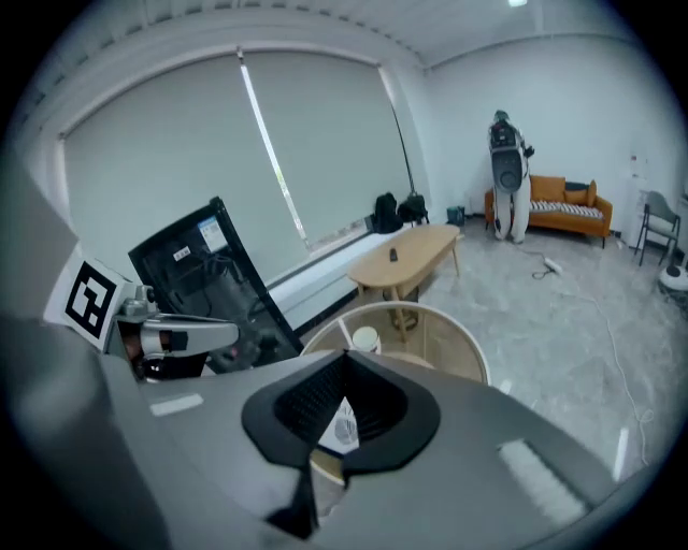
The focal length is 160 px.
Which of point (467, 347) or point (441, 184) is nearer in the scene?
point (467, 347)

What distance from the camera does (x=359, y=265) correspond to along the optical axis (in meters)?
1.095

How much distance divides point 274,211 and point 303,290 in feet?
2.169

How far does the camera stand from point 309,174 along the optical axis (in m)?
1.231

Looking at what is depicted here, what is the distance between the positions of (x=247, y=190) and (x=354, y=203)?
0.968 metres

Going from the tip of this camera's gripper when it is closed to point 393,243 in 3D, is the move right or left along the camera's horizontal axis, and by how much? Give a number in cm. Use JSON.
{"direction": "right", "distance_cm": 38.1}

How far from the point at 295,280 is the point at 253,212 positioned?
2.133ft

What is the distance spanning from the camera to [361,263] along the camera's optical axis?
1.110m

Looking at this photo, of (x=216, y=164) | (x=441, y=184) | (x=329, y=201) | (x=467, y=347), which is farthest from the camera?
(x=441, y=184)

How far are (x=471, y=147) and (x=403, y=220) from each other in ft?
5.839

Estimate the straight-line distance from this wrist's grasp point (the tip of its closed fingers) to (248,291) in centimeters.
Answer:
57.8

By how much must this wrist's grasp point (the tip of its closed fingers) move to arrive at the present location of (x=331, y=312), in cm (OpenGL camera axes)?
(-13.2, -30.2, -130.7)

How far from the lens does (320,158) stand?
1.249 metres

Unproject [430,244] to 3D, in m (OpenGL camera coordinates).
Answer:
(0.572, 0.192, -1.038)

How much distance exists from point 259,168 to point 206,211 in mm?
852

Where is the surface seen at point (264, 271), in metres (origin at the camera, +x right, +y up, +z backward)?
(-0.655, 0.008, -1.209)

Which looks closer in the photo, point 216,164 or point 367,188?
point 216,164

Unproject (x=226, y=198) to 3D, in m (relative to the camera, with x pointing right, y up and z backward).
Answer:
(-0.861, 0.528, -0.940)

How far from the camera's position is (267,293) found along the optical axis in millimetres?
596

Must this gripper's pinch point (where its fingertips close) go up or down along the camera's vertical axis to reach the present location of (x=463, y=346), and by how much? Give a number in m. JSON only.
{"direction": "down", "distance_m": 0.187}

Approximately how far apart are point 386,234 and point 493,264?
1.125 m

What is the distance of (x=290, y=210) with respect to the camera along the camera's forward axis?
1.225 metres

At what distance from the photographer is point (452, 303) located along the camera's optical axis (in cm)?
107.6

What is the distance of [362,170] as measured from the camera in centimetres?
151.3

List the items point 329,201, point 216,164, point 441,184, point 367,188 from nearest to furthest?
point 216,164
point 329,201
point 367,188
point 441,184

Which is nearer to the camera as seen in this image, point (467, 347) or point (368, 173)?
point (467, 347)

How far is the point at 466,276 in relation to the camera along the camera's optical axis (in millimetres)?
1257
